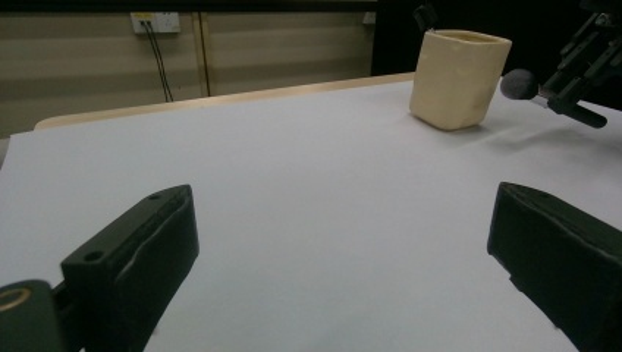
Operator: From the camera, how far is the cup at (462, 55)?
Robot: Around 14 in
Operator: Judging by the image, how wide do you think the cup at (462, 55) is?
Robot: Around 4 in
